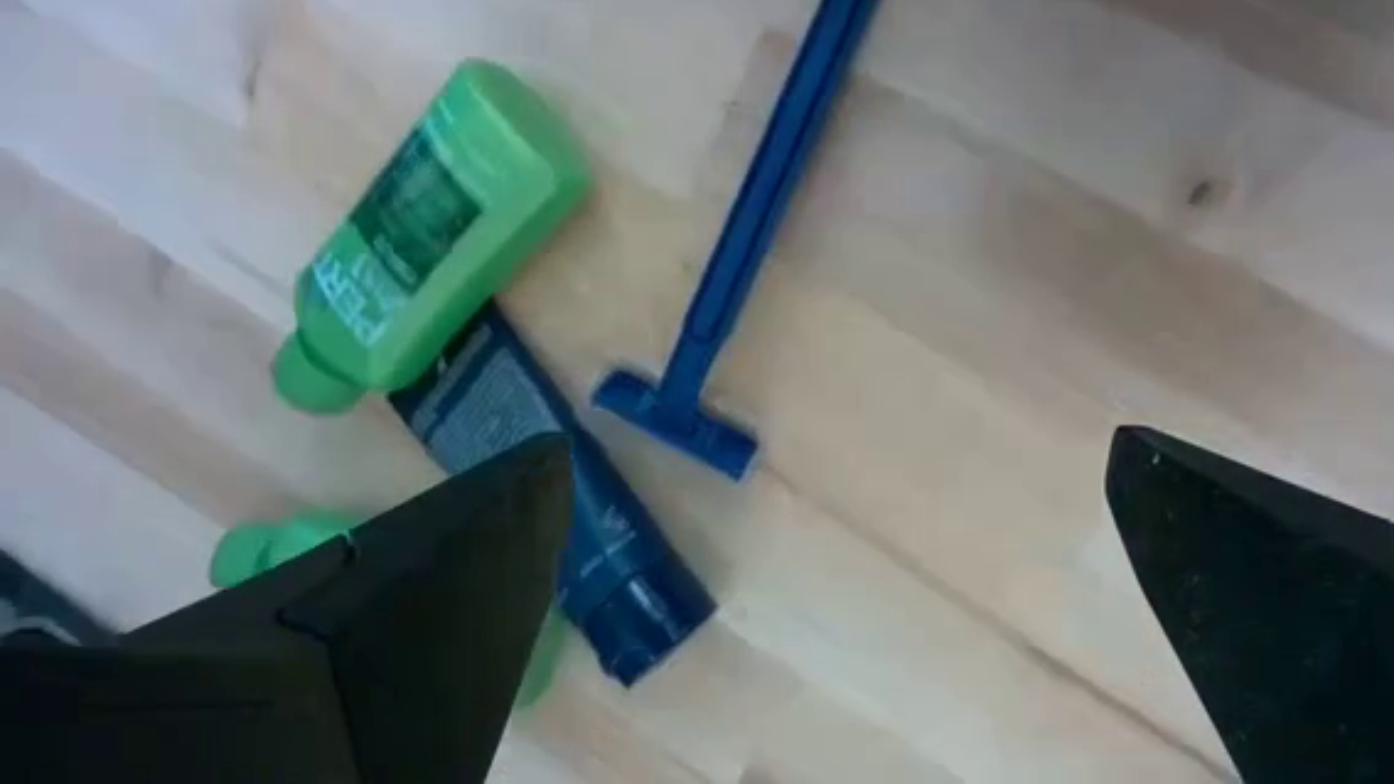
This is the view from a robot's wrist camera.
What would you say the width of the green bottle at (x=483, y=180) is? 3.5 centimetres
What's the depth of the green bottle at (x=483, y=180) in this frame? 16.7 centimetres
